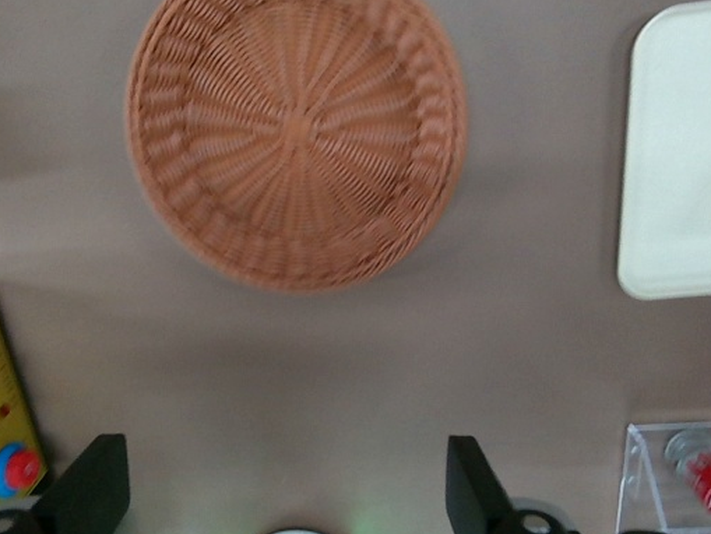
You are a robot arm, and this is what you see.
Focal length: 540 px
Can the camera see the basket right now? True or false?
true
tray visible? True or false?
true
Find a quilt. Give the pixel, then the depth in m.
I can't find the quilt in this picture.
